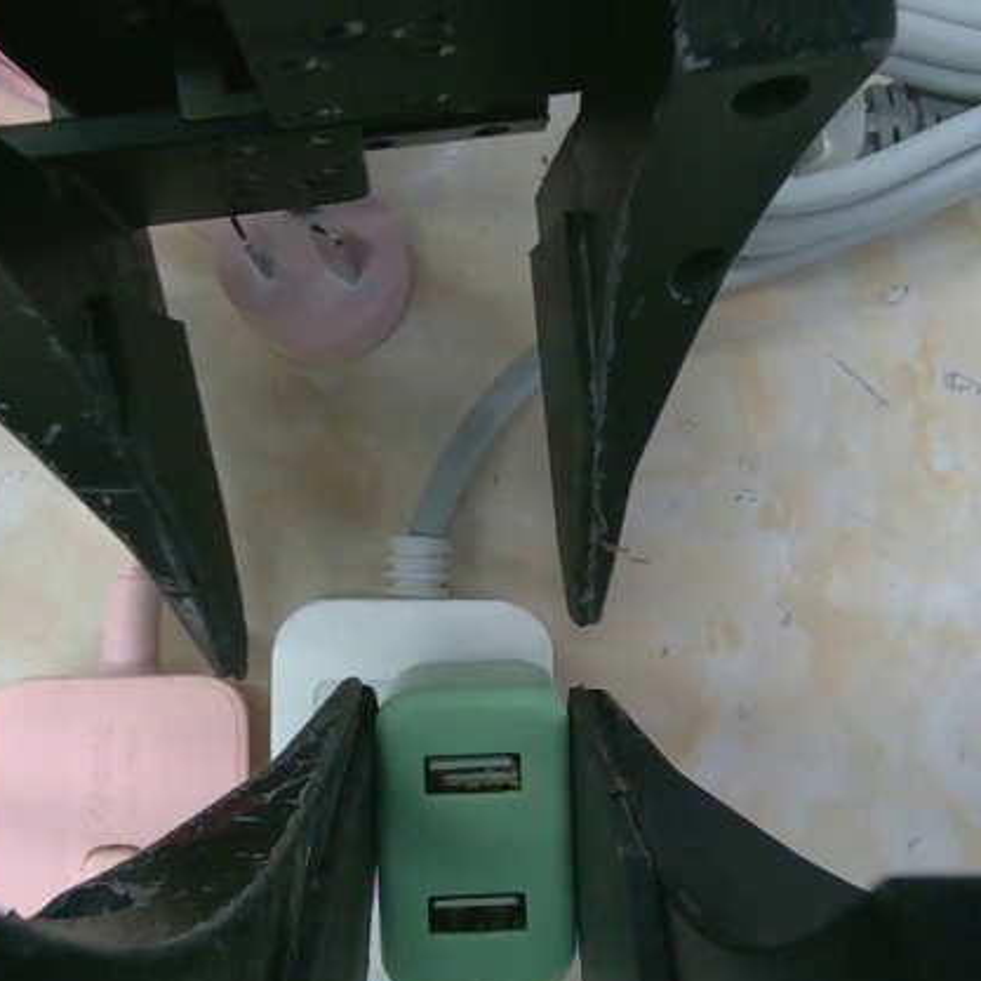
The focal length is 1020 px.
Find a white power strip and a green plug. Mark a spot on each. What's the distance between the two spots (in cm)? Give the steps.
White power strip: at (363, 641), depth ≈ 17.3 cm
Green plug: at (474, 833), depth ≈ 12.7 cm
Gap across the image ≈ 2.9 cm
Depth gap = 17.3 − 12.7 = 4.6 cm
Straight-line distance = √(gap across the image² + depth gap²) = √(2.9² + 4.6²) = 5.4 cm
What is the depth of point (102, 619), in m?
0.204
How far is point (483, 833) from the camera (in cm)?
12.7
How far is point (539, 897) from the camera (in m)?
0.076
